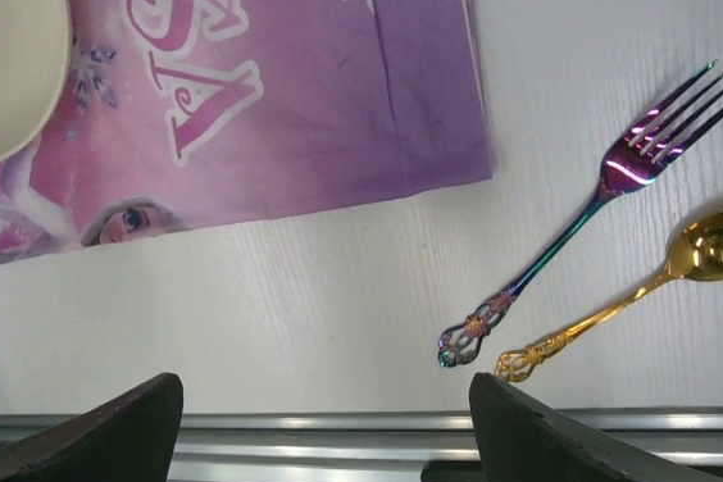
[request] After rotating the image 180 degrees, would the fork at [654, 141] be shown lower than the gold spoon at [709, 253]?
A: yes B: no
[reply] A
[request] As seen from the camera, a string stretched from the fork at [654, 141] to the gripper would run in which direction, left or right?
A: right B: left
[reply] B
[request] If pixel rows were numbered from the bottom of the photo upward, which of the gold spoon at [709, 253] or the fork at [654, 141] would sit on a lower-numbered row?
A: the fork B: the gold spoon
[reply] B
